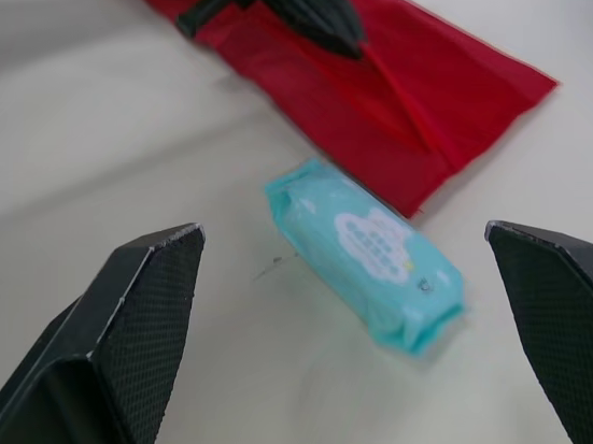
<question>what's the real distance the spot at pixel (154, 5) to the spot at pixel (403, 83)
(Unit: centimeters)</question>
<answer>Somewhere around 18.0 cm.</answer>
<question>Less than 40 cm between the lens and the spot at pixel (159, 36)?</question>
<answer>Yes.</answer>
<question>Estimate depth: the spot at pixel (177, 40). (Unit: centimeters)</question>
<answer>Close to 27.5 cm.</answer>
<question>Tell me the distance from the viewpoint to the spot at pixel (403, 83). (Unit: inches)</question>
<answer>That's 10.3 in.</answer>
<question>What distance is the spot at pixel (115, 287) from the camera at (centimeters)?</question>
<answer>About 6.7 cm from the camera.</answer>
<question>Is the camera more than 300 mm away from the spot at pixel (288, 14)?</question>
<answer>No.</answer>
